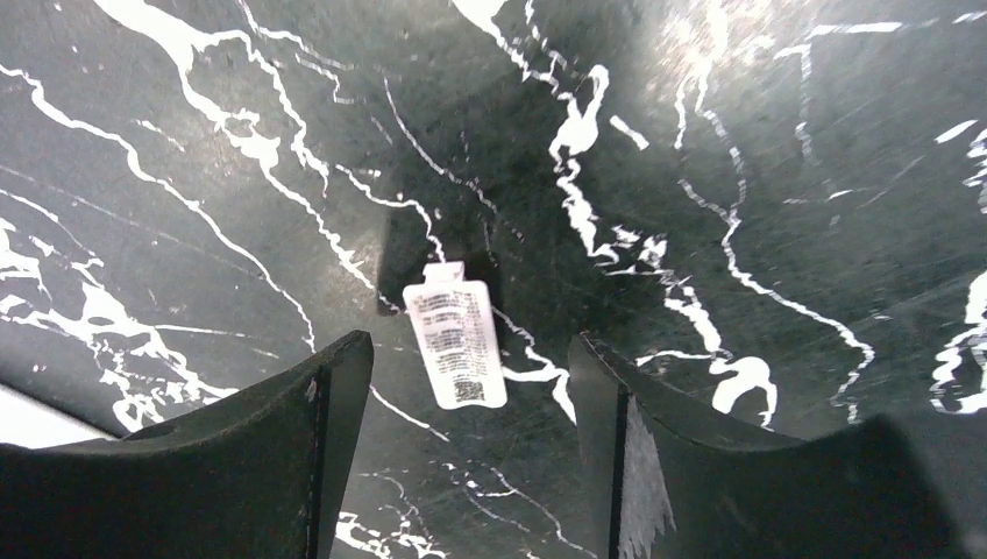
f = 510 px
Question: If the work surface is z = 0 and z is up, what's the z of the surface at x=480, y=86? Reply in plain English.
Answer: Its height is 0.0 cm.

